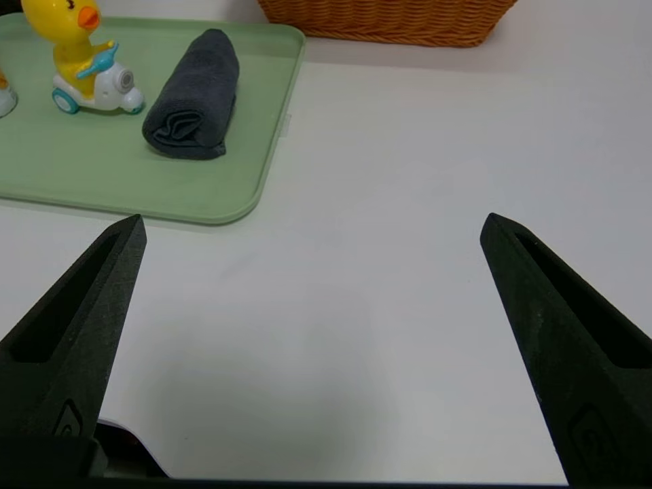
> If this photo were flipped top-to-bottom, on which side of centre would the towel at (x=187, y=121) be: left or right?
left
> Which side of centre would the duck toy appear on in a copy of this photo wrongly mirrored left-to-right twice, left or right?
left
